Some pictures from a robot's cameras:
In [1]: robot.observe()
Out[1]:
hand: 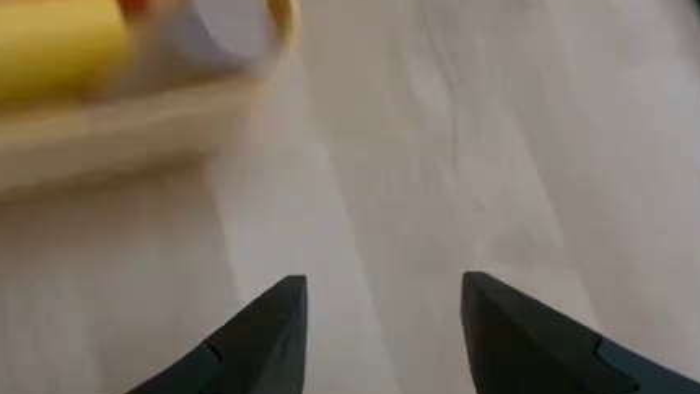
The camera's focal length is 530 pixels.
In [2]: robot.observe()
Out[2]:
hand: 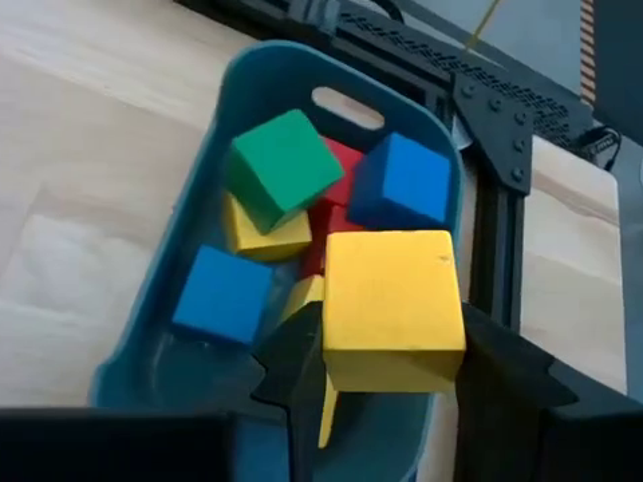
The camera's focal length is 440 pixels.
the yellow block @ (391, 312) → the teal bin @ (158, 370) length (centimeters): 11.4
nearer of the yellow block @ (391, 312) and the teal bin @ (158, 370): yellow block
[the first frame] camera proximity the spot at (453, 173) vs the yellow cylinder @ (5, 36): yellow cylinder @ (5, 36)
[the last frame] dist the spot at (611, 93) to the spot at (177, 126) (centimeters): 221.3
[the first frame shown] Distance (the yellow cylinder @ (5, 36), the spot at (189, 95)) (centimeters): 6.5
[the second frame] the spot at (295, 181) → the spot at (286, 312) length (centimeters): 5.4
